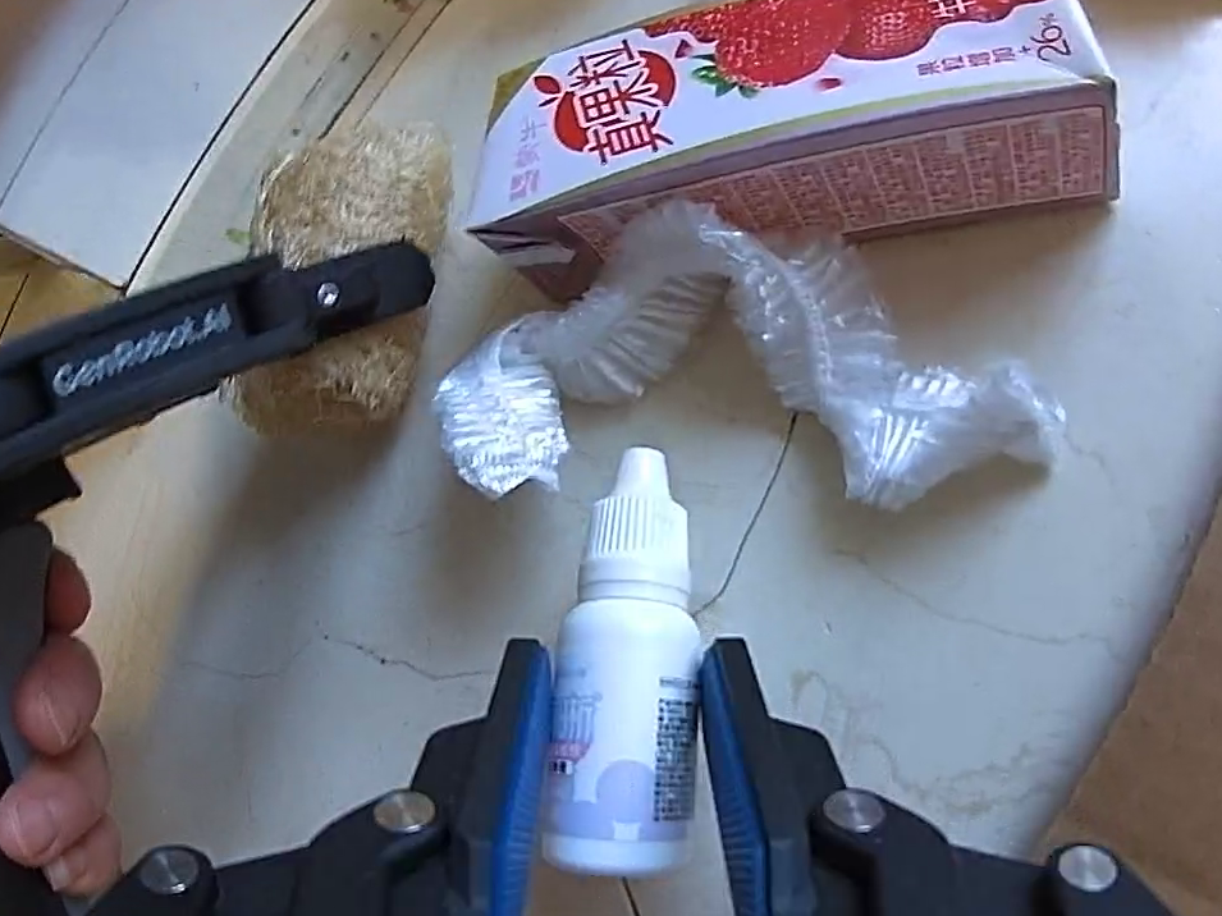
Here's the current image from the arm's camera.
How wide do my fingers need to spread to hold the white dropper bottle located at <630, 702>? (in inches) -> Just about 0.9 inches.
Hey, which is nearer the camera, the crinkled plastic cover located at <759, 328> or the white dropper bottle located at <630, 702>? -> The white dropper bottle is nearer the lens.
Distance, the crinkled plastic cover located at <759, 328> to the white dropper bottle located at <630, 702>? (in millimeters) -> Straight line: 72 millimeters.
